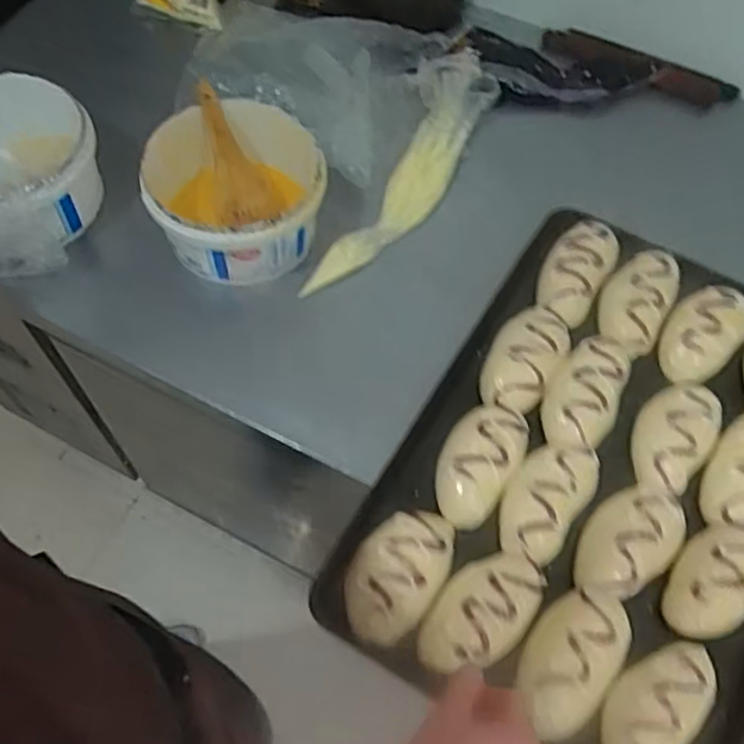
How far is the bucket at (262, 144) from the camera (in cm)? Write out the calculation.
Endpoints: (139, 187), (327, 187)
Real size ≈ 23.2 cm
Apparent size = 327 - 139 = 188 px
Focal length ≈ 740 px
Distance from the camera = focal length × real size / apparent size = 740 × 23.2 / 188 = 91.3 cm
